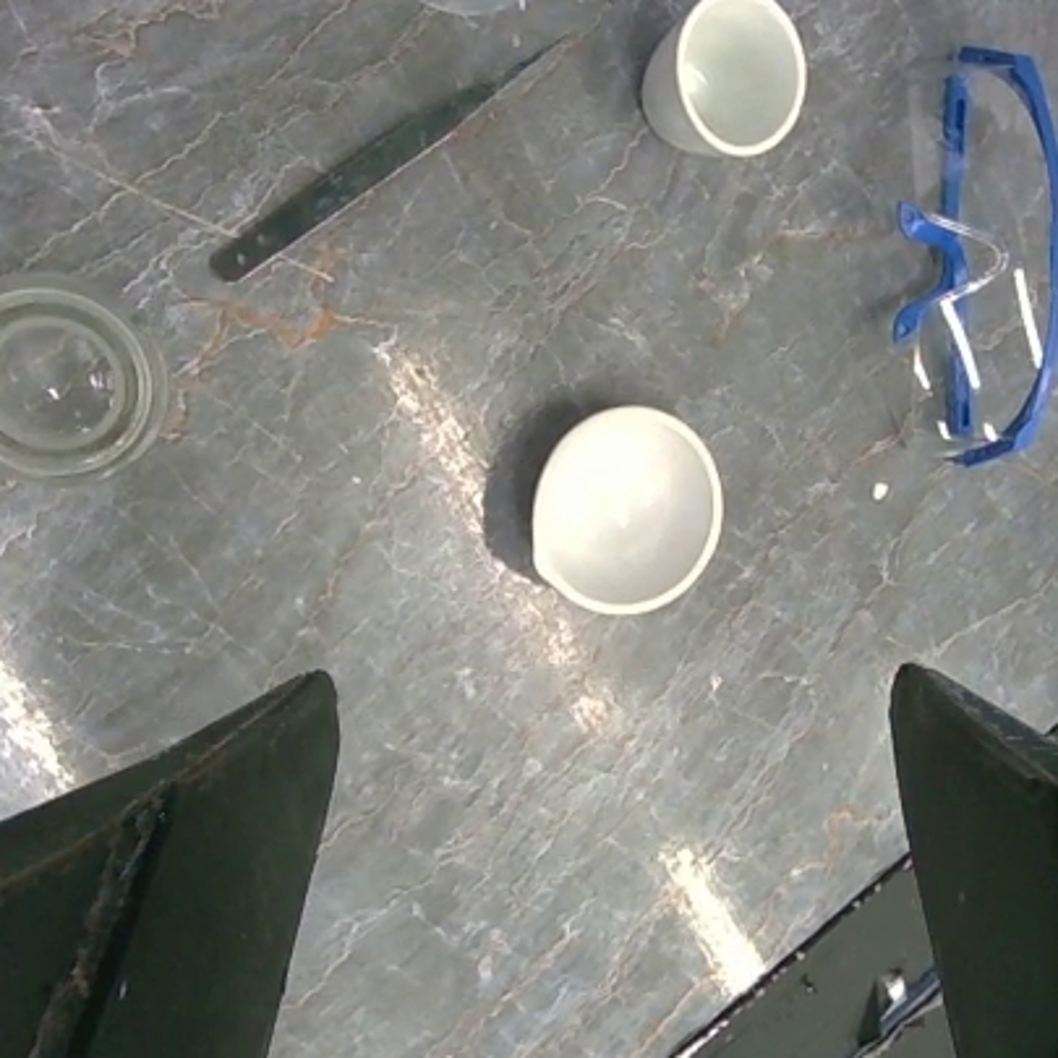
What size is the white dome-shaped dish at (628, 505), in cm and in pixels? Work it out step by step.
Real size ≈ 6.5 cm
Edges: (628, 408), (628, 612)
Size in the image = 612 − 408 = 204 px
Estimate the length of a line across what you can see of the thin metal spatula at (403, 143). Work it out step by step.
Real size ≈ 11.6 cm
Edges: (214, 272), (538, 52)
Size in the image = √((538 − 214)² + (272 − 52)²) = 392 px
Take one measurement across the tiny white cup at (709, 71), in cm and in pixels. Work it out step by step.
Real size ≈ 4.8 cm
Edges: (646, 71), (805, 71)
Size in the image = 805 − 646 = 159 px
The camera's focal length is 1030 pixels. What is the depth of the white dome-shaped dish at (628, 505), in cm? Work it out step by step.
Distance from the camera = focal length × real size / size in the image = 1030 × 6.5 / 204 = 32.8 cm
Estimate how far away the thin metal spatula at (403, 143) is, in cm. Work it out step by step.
Distance from the camera = focal length × real size / size in the image = 1030 × 11.6 / 392 = 30.5 cm
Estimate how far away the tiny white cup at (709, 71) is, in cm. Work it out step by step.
Distance from the camera = focal length × real size / size in the image = 1030 × 4.8 / 159 = 31.1 cm
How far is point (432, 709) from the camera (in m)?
0.324
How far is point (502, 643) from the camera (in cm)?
33.1
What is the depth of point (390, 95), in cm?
28.8
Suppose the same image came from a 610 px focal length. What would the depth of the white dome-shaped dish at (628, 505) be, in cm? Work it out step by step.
Distance from the camera = focal length × real size / size in the image = 610 × 6.5 / 204 = 19.4 cm
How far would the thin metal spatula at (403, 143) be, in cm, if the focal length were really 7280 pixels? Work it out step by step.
Distance from the camera = focal length × real size / size in the image = 7280 × 11.6 / 392 = 215.4 cm
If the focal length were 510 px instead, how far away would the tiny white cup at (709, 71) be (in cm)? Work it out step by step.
Distance from the camera = focal length × real size / size in the image = 510 × 4.8 / 159 = 15.4 cm
